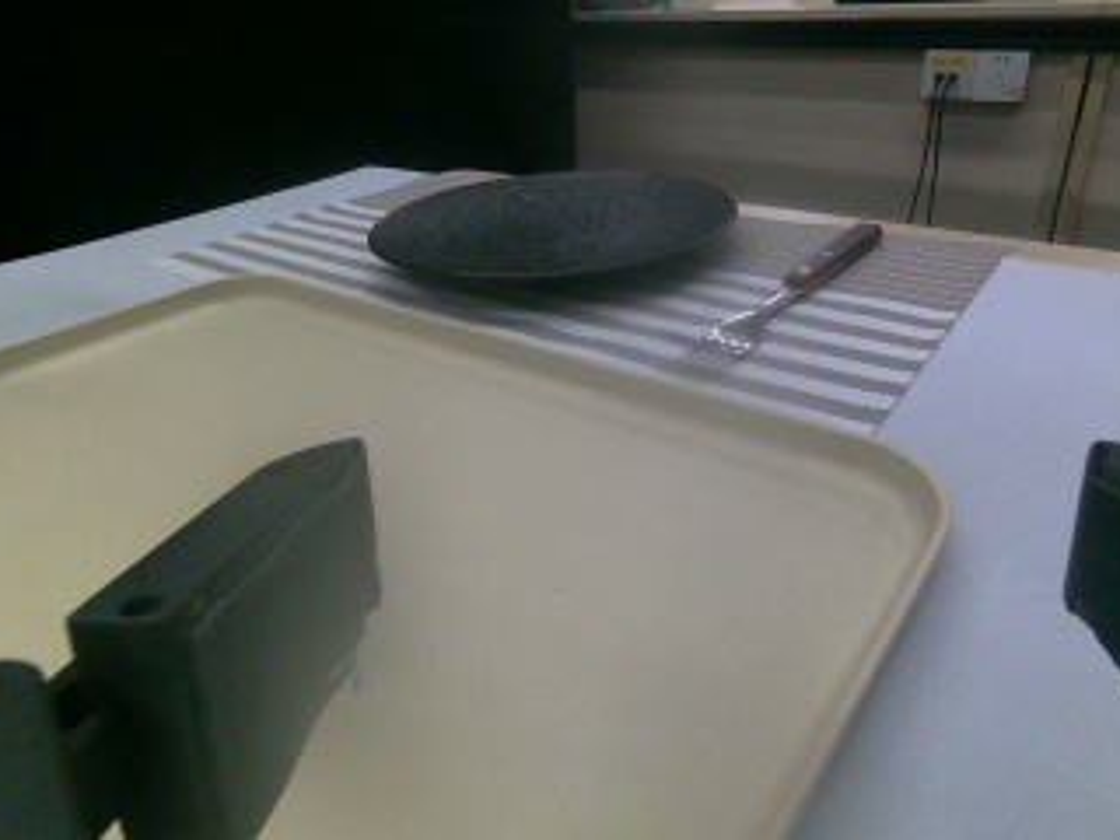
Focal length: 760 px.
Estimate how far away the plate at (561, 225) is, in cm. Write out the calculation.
Physical size ≈ 20.2 cm
Edge pixels: (376, 227), (729, 227)
Size in pixels = 729 - 376 = 353 px
Distance from the camera = focal length * physical size / size in pixels = 760 * 20.2 / 353 = 43.5 cm
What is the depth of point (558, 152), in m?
1.419
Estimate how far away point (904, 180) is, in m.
1.450
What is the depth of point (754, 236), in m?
0.452
